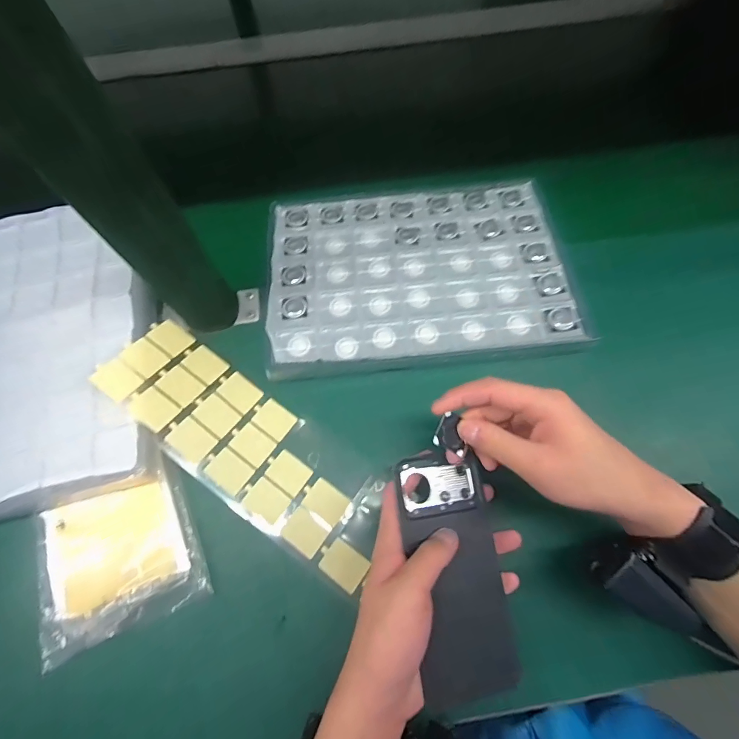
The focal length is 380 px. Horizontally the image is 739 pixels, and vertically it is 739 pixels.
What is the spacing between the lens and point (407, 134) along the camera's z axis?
99.6 centimetres

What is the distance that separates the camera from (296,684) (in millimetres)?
285

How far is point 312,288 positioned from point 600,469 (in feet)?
0.98

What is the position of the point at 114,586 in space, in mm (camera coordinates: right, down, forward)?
(-197, 167, 292)

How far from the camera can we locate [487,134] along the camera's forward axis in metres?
0.93

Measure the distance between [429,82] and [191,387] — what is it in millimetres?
953

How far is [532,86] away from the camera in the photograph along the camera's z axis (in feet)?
2.69

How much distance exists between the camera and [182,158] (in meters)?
0.62

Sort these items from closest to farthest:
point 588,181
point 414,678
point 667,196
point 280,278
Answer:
point 414,678
point 280,278
point 667,196
point 588,181

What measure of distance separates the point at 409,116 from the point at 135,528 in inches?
41.91

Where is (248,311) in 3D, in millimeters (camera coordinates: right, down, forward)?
(-126, -61, 394)

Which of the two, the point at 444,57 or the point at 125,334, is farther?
the point at 444,57

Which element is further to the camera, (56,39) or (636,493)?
(636,493)

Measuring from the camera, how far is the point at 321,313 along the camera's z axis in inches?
15.12

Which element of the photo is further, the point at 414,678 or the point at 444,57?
the point at 444,57

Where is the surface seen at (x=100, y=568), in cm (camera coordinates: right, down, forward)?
(-21.1, 15.6, 29.6)

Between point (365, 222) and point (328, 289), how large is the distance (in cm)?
10.5

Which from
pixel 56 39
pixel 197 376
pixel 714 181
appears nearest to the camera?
pixel 56 39

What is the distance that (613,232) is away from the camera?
0.80m

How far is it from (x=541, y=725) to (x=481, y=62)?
1.10 meters

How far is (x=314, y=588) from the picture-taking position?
30.4 cm

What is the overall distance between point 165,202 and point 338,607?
1.090 ft

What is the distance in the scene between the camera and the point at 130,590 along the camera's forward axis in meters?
0.29
